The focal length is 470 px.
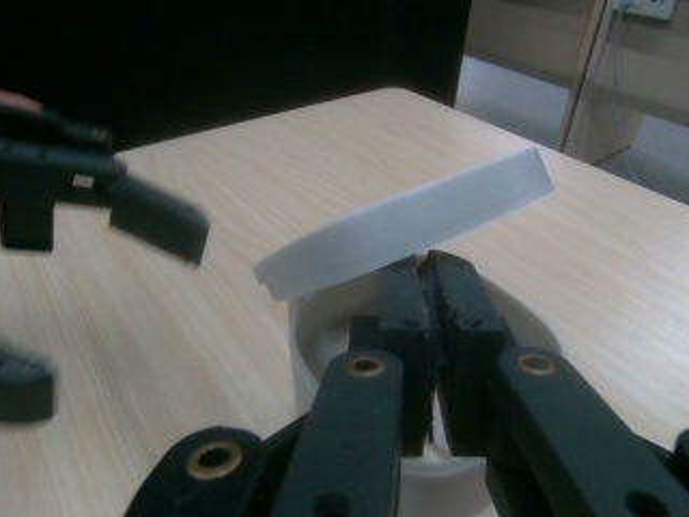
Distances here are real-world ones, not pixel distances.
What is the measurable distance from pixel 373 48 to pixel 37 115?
3.503 ft

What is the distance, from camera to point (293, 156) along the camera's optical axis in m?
0.466

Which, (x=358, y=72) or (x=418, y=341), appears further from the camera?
(x=358, y=72)

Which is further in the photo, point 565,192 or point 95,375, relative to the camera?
point 565,192

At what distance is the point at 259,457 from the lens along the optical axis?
0.057m

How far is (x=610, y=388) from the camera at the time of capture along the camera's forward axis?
0.805 feet

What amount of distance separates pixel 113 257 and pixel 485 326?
325mm

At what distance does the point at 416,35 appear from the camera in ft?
3.935

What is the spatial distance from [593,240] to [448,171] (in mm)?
147

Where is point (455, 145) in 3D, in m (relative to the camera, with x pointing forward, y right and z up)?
(0.489, 0.118, 0.120)

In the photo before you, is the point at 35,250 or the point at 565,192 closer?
the point at 35,250

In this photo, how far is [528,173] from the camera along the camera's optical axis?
0.309ft

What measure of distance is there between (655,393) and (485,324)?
23.3 centimetres

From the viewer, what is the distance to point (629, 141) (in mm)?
1919

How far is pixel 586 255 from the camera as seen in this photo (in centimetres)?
34.0

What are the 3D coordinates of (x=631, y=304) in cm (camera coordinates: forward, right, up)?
(29.6, 19.1, -3.1)

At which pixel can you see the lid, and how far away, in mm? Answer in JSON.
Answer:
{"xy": [408, 220], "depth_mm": 92}

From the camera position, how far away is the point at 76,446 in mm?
227
